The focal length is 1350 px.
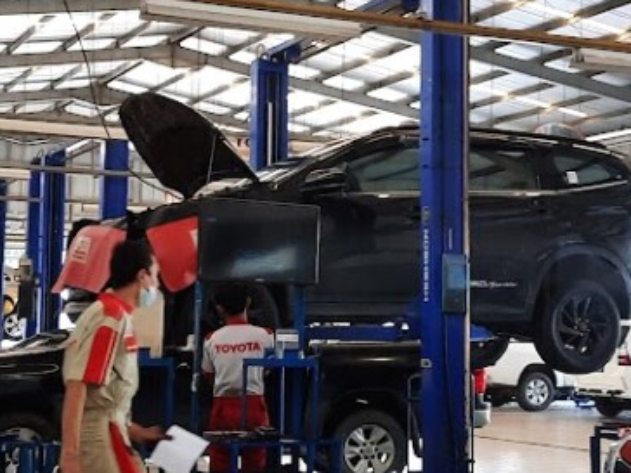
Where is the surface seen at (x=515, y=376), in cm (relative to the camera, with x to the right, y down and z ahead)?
(301, 211, 2033)

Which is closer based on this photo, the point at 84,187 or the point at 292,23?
the point at 292,23

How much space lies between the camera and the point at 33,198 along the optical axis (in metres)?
18.5

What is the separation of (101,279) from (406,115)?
1503 centimetres

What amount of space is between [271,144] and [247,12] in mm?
3324

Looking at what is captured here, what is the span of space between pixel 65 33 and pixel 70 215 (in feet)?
22.1

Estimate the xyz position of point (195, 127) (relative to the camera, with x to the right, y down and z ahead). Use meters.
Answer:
(-0.76, -0.69, 8.60)

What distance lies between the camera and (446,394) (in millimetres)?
7761

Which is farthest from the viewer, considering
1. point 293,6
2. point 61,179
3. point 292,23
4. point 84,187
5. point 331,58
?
point 84,187

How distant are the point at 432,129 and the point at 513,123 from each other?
693 inches

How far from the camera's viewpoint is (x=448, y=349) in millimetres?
7755

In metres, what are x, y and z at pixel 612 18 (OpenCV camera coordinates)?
(4.16, -3.05, 18.69)

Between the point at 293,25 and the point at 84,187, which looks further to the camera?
the point at 84,187

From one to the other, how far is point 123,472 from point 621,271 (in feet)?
19.0

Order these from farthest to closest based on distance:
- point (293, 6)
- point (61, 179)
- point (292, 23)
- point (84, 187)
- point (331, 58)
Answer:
point (84, 187) → point (331, 58) → point (61, 179) → point (292, 23) → point (293, 6)

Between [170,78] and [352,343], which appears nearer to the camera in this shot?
[352,343]

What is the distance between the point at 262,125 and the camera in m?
11.3

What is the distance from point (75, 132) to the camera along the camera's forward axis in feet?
44.9

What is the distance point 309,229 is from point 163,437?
286 cm

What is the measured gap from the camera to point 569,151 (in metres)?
9.64

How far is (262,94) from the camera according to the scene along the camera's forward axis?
442 inches

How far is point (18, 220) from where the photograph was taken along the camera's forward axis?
29495mm

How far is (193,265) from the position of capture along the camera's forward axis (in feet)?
28.0
